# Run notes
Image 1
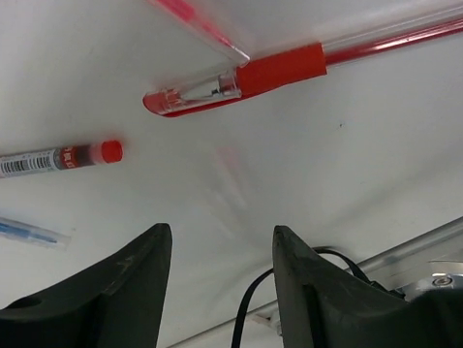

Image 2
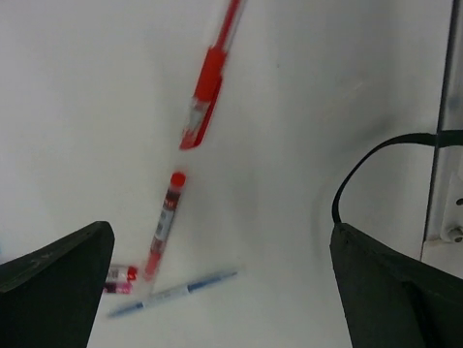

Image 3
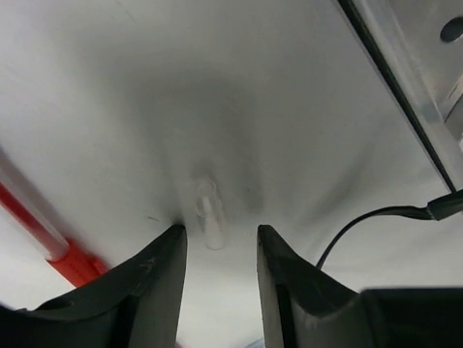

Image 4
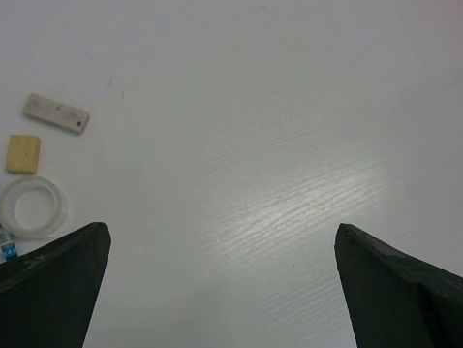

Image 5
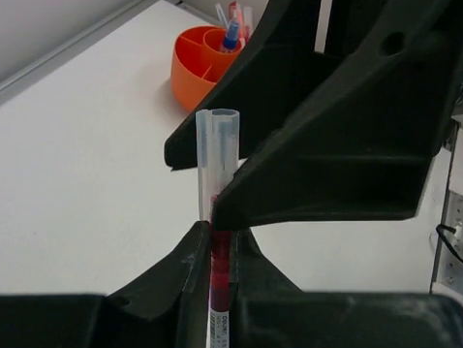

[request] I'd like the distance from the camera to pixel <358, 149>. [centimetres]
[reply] Roughly 13.5 centimeters
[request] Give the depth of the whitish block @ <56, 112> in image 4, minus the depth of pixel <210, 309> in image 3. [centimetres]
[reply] 13.2 centimeters
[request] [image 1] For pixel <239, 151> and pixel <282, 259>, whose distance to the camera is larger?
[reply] Pixel <239, 151>
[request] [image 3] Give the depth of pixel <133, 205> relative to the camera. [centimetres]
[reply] Roughly 12.8 centimeters
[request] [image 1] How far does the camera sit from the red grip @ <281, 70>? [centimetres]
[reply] Roughly 12.8 centimeters
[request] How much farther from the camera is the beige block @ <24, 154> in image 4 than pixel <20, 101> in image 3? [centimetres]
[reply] 23.3 centimeters
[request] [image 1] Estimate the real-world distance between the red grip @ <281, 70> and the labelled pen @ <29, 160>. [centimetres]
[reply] Roughly 11.7 centimeters
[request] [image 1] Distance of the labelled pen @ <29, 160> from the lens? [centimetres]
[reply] Roughly 16.8 centimeters
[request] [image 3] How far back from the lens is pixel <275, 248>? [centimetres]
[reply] Roughly 11.2 centimeters
